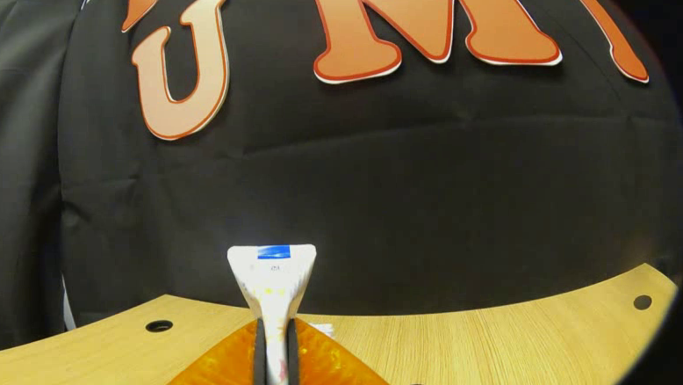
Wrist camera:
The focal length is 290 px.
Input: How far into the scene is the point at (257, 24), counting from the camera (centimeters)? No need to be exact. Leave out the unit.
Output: 36
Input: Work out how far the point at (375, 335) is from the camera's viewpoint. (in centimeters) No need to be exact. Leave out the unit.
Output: 35
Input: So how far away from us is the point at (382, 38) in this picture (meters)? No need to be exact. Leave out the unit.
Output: 0.32
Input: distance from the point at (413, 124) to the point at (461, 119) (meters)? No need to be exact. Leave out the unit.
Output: 0.06
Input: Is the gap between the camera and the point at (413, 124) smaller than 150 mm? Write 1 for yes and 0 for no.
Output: 0
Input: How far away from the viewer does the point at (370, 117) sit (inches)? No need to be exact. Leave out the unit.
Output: 14
